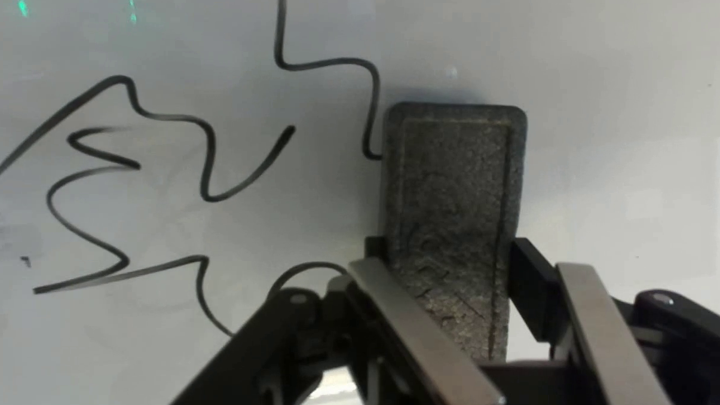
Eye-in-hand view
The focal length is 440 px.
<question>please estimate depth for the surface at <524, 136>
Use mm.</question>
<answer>153 millimetres.</answer>
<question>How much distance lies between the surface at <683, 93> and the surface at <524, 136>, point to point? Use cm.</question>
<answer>9.0 centimetres.</answer>
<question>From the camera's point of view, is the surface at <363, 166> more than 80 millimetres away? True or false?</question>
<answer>True.</answer>
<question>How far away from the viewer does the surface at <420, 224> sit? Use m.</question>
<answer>0.155 metres.</answer>
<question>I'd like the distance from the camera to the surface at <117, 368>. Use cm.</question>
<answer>20.3 centimetres.</answer>
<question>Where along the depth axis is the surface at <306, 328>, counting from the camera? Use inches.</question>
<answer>4.1 inches.</answer>
